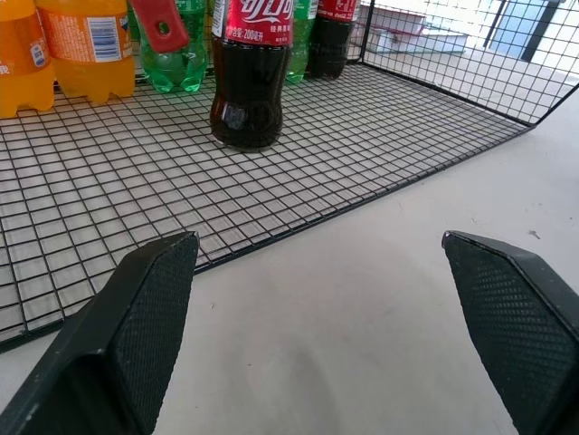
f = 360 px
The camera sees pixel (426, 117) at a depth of 39.1 centimetres.
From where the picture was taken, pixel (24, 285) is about 15.0 centimetres away.
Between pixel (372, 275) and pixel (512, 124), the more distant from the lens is pixel (512, 124).
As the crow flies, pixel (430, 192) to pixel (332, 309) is 13.9 centimetres.
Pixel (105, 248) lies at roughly 17.2 centimetres from the camera.
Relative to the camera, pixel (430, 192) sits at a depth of 26.1 centimetres.
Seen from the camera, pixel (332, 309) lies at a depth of 16.7 centimetres.
